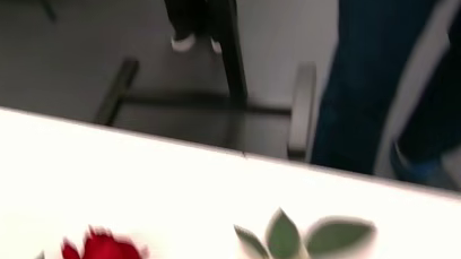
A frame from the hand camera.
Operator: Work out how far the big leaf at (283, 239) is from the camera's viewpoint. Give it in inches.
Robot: 17.3 in
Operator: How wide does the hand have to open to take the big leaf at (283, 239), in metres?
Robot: 0.038 m
